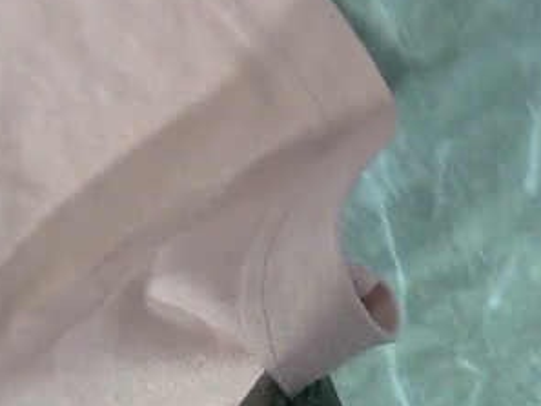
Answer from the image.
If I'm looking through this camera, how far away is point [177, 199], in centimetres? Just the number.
22.5
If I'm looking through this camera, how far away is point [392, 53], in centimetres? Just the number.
19.6
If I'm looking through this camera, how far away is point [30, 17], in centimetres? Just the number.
20.8
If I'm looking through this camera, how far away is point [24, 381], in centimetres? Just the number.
25.1
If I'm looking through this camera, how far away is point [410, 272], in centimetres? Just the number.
22.8
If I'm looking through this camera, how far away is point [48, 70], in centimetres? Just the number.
21.4
